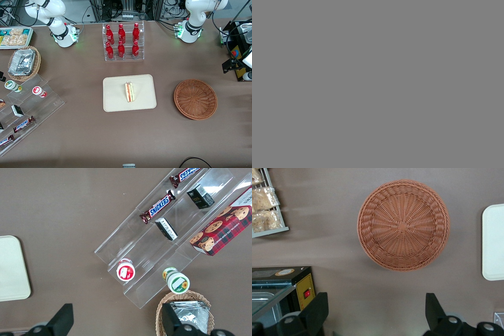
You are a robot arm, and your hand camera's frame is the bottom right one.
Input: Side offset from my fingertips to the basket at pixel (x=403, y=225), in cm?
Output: right by 5.8 cm
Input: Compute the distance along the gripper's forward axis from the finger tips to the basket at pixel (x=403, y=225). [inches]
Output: 16.6 in
